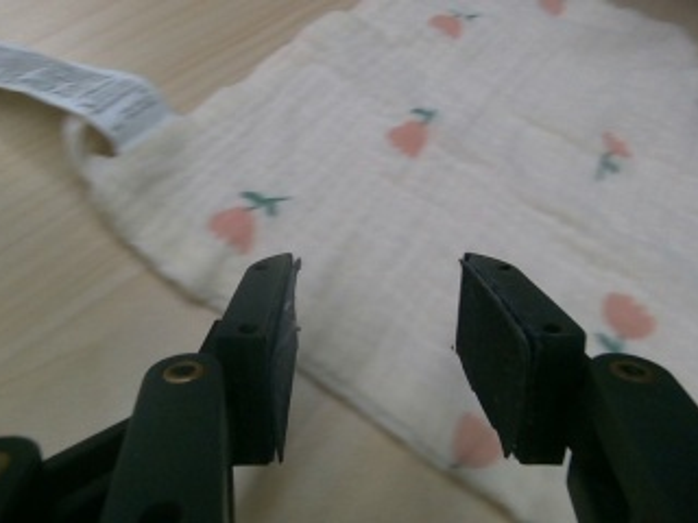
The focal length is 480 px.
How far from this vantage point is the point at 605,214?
0.19 meters

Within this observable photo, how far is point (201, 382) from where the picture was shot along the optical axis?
0.215 ft

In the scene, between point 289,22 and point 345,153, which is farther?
point 289,22

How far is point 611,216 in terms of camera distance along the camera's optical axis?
0.626 ft

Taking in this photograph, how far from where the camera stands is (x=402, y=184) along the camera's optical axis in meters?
0.18

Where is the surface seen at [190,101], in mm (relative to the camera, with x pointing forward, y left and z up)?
(179, 61, 61)

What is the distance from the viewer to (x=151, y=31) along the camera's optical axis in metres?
0.19

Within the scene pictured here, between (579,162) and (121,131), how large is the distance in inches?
7.17

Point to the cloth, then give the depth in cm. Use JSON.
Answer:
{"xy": [524, 164], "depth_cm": 19.6}

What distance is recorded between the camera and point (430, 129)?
0.641 ft

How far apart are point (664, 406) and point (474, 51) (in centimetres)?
20.4

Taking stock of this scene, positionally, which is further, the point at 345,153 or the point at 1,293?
the point at 345,153

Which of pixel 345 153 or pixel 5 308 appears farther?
pixel 345 153

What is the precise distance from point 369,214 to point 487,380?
3.62 inches

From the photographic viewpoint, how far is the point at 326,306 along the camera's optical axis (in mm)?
149

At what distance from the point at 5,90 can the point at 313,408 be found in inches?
6.16

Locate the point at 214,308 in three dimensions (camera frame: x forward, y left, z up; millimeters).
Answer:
(141, 41, -14)

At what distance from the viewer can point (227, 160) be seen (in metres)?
0.17
